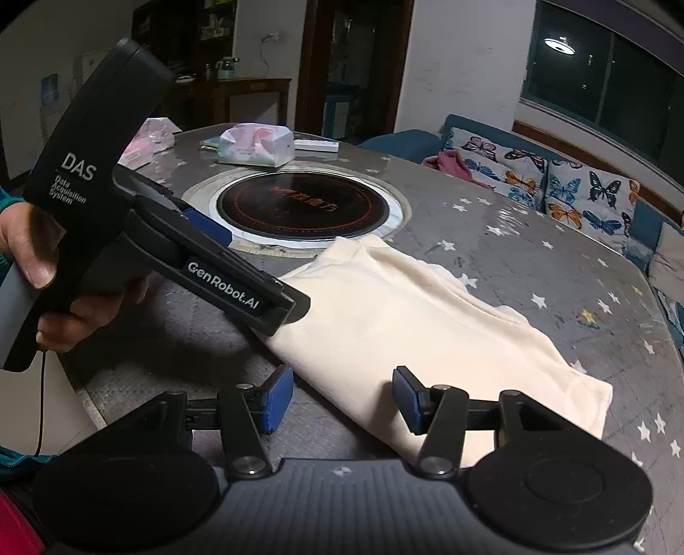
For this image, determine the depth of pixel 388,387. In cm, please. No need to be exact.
17 centimetres.
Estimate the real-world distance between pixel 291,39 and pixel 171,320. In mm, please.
2671 millimetres.
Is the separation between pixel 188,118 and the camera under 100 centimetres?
No.
